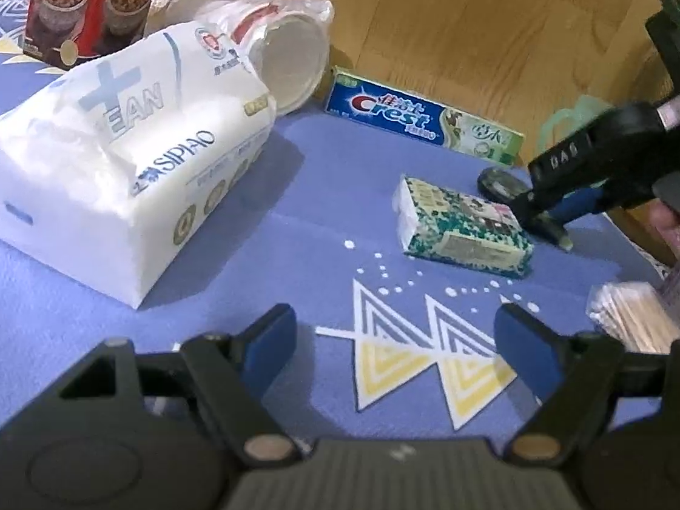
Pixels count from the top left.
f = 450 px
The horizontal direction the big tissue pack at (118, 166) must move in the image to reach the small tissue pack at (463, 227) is right.
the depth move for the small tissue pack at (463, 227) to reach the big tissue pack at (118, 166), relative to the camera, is closer
